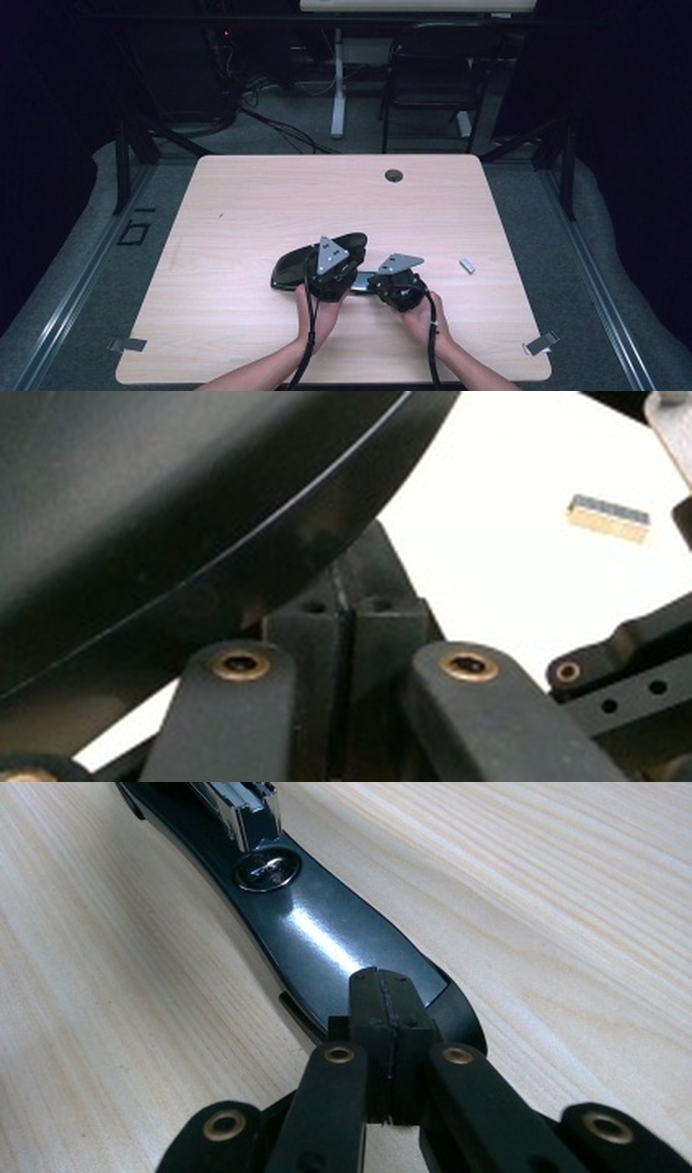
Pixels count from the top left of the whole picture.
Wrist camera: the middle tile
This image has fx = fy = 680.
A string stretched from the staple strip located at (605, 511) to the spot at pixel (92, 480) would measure 0.295 m.
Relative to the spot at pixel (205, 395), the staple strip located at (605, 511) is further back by 0.253 m.
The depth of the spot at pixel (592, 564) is 0.312 m.
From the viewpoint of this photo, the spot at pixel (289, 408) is 0.073 m away.
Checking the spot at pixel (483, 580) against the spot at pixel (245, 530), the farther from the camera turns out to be the spot at pixel (483, 580).
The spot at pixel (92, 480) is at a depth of 0.071 m.
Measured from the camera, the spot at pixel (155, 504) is 0.070 m away.
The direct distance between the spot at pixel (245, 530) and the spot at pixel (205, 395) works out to 0.016 m.
